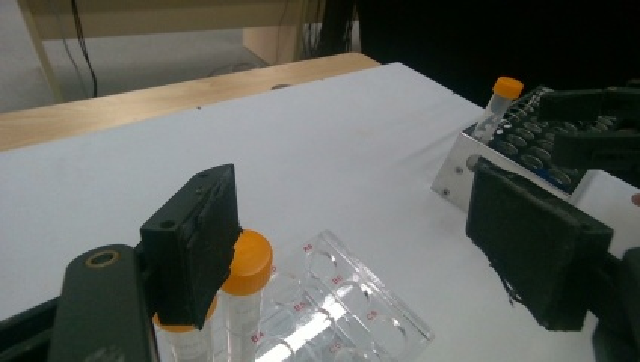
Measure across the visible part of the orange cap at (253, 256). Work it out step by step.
Real size ~ 2.0 cm
Edges: (241, 294), (260, 235)
Apparent size = sqrt((260 - 241)**2 + (294 - 235)**2) = 62 px
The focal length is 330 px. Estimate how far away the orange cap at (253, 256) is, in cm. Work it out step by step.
Depth = focal length * real size / apparent size = 330 * 2.0 / 62 = 10.6 cm
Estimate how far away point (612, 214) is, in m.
0.374
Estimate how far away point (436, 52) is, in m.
1.209
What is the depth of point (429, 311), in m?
0.244
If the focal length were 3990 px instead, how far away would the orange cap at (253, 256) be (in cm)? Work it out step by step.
Depth = focal length * real size / apparent size = 3990 * 2.0 / 62 = 128.7 cm
